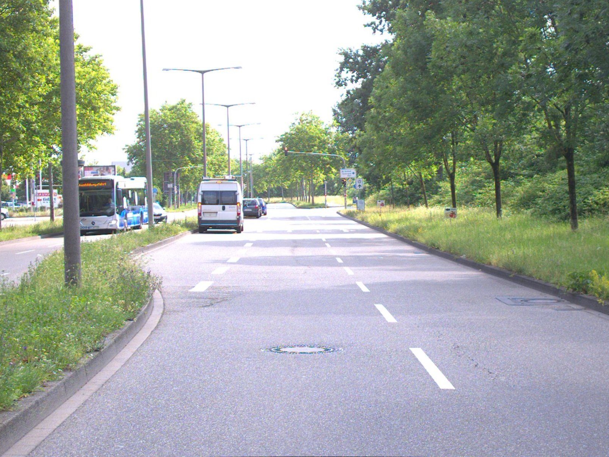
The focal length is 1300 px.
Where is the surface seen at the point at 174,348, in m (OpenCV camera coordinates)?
(-1.38, 1.26, 13.80)

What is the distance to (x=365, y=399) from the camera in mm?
10391

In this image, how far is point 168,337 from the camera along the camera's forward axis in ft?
49.1

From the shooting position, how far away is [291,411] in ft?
32.1

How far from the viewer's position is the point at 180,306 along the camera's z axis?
19.4 meters

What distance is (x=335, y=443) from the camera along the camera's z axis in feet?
27.9

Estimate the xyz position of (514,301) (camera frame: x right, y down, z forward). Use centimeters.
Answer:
(331, 115, 2049)

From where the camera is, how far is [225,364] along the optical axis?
12.5m

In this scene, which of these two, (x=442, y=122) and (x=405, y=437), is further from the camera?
(x=442, y=122)

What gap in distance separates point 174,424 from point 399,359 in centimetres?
427

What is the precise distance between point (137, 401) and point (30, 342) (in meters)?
1.13

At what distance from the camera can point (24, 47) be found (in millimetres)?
50082

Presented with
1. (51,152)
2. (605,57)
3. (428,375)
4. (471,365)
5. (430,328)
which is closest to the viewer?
(428,375)

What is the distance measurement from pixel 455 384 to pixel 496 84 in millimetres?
32546

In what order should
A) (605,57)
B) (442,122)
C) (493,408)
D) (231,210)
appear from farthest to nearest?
1. (231,210)
2. (442,122)
3. (605,57)
4. (493,408)

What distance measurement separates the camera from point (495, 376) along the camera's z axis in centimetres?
1174

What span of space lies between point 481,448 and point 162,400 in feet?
9.98

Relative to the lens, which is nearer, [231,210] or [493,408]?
[493,408]

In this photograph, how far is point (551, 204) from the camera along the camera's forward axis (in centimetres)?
5053

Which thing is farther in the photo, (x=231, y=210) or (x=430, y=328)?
(x=231, y=210)

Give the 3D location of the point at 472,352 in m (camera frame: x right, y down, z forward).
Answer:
(1.74, 1.28, 13.49)

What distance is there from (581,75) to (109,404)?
19672mm

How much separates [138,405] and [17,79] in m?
45.7
